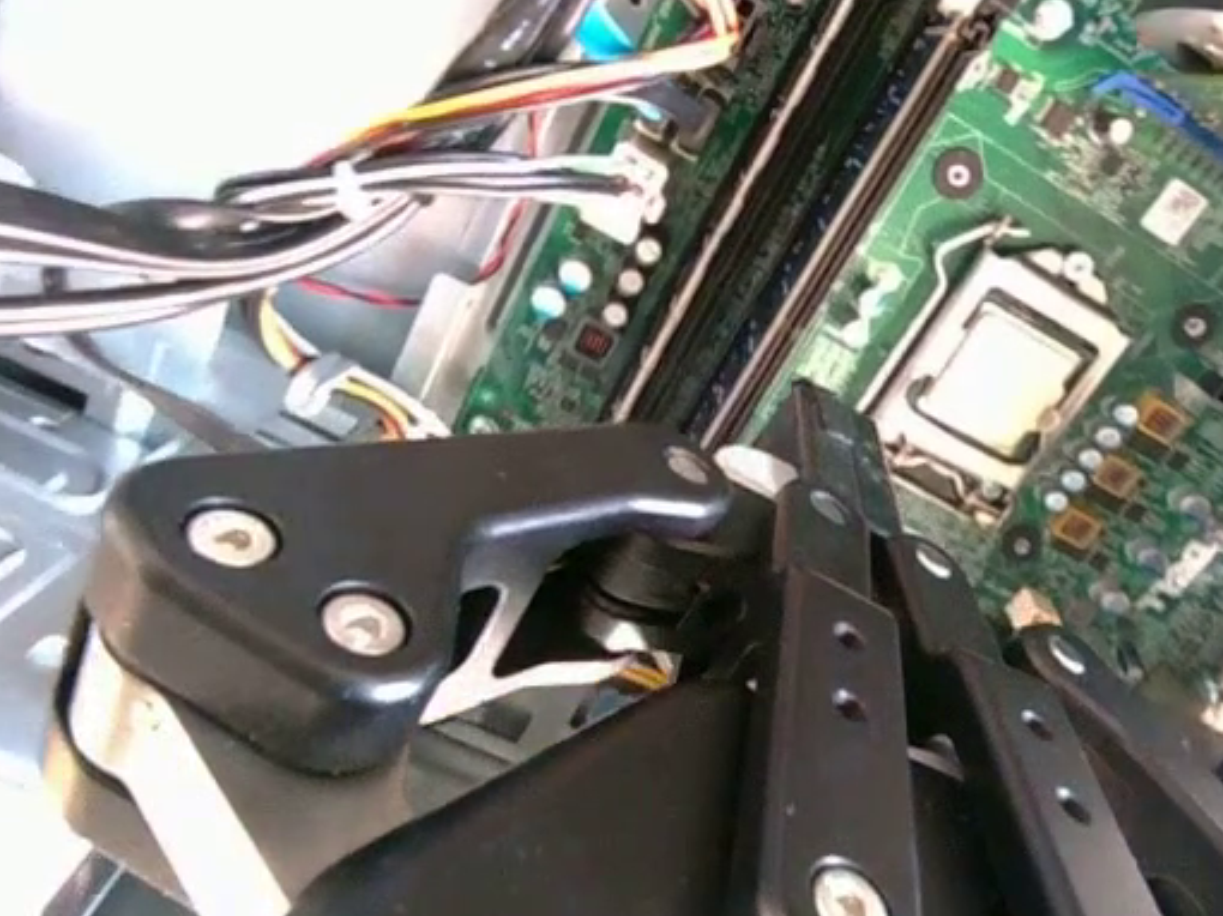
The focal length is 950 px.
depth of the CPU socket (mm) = 247
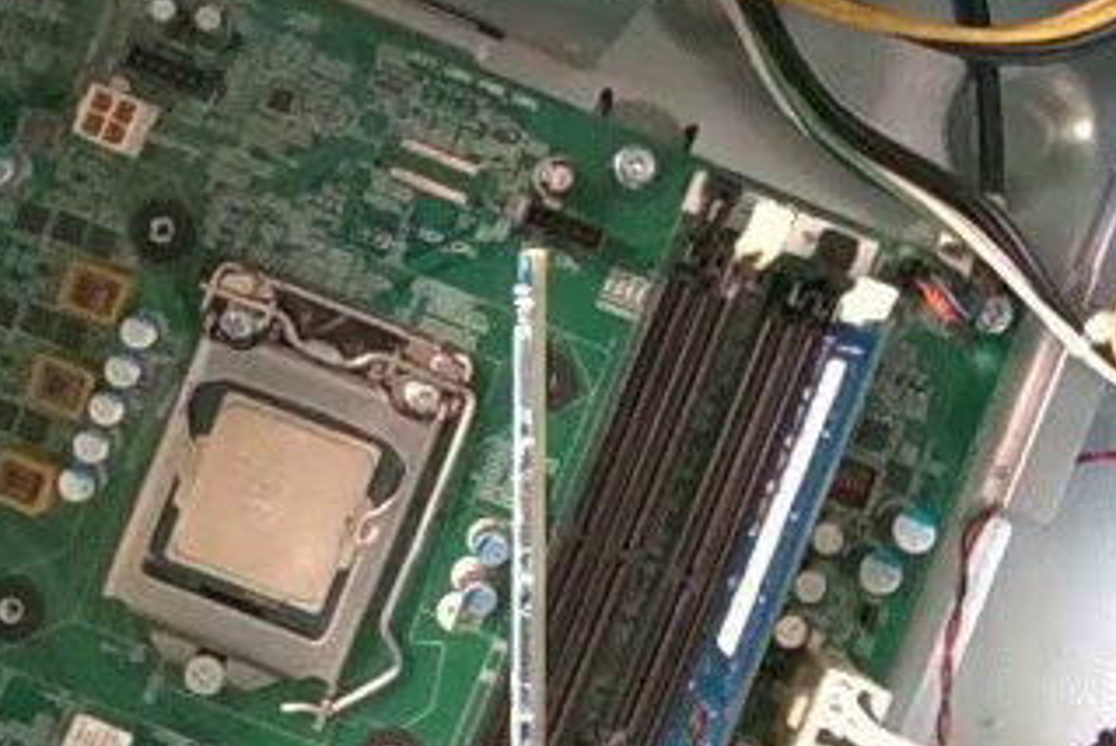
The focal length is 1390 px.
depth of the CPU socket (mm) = 251
